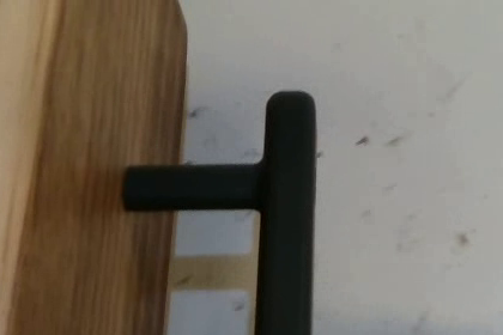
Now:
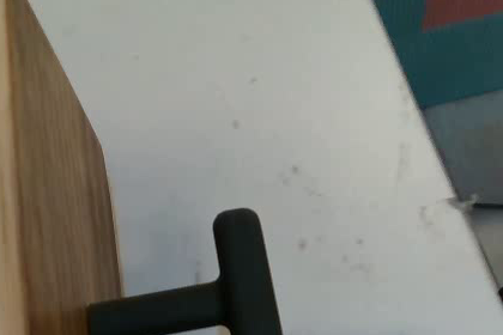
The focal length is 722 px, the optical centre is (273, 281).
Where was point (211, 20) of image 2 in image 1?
out of view
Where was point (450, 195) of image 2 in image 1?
out of view
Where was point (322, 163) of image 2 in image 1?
out of view
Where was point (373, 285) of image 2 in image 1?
out of view
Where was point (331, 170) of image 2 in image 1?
out of view
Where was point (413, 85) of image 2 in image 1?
out of view
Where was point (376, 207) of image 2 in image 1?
out of view
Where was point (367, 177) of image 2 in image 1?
out of view
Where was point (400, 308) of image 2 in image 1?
out of view
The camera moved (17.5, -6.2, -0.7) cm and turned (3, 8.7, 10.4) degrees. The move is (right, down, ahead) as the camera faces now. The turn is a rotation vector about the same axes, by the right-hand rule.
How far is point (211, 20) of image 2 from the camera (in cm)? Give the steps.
Same point in image 1: out of view, so can't triangulate
Depth by eye ≈ 33.8 cm
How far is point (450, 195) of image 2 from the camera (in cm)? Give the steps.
Same point in image 1: out of view, so can't triangulate
Depth by eye ≈ 29.3 cm
